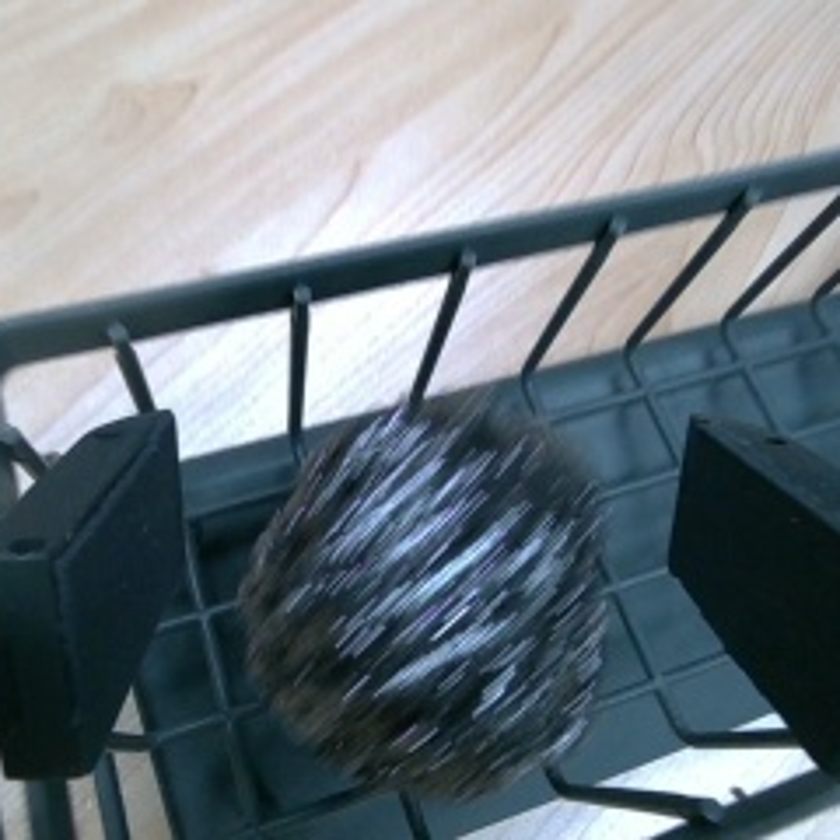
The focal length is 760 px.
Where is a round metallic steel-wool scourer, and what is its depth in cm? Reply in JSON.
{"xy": [421, 596], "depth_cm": 10.1}
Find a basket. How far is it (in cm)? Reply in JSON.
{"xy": [834, 358], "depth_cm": 19.3}
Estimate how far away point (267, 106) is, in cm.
25.7
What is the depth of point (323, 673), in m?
0.105
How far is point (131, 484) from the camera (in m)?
0.082
